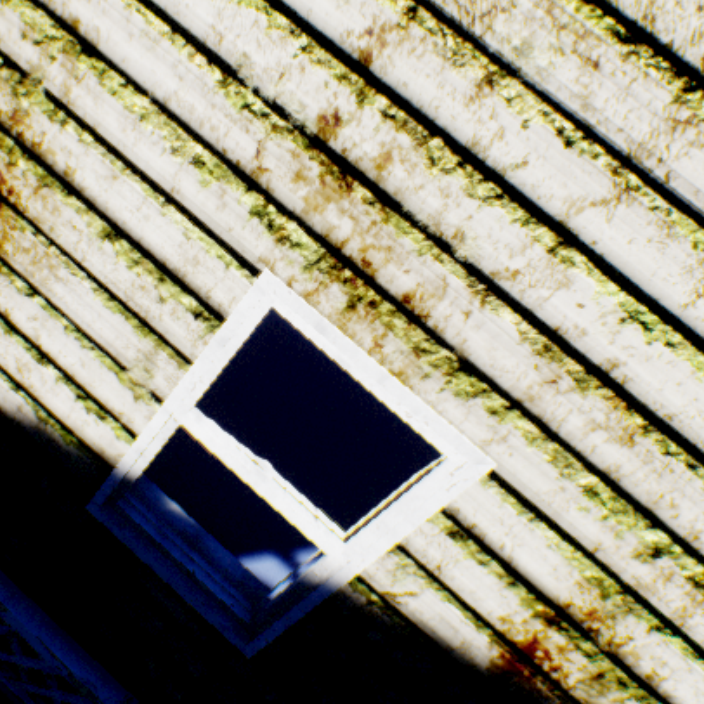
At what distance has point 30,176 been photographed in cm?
200

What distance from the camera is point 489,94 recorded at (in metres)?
1.54

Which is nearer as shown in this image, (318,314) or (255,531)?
(318,314)

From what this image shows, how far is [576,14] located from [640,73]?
23 centimetres

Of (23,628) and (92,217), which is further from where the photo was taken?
(23,628)

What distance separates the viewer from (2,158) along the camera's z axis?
6.54ft

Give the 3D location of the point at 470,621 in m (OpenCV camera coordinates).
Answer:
(0.43, 1.01, 2.34)

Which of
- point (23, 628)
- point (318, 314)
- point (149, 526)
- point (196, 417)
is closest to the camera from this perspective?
point (318, 314)

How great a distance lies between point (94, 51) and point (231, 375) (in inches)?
159

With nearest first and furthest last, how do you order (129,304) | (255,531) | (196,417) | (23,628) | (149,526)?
(129,304) < (196,417) < (149,526) < (23,628) < (255,531)

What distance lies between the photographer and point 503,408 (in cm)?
194

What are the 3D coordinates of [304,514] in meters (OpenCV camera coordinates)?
(-0.21, 0.64, 2.35)

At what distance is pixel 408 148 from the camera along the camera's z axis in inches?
65.1

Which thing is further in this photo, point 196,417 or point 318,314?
point 196,417

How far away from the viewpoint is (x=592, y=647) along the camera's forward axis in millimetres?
2244

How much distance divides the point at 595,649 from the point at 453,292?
4.63ft

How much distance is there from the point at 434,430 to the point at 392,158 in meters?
0.94

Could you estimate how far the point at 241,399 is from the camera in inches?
214

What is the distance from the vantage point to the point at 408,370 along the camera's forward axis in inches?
77.2

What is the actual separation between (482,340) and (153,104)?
1.37m

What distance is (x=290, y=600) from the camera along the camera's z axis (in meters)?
2.61

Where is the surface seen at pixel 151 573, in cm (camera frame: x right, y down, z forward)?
(-97, 104, 272)

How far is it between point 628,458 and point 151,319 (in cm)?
173
